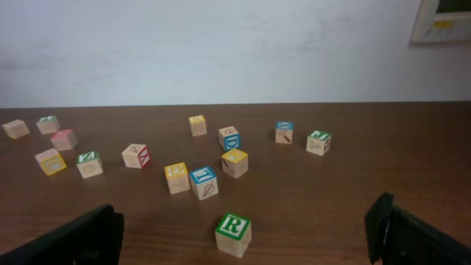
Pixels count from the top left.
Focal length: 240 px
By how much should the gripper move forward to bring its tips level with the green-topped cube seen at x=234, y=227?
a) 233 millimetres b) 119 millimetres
b
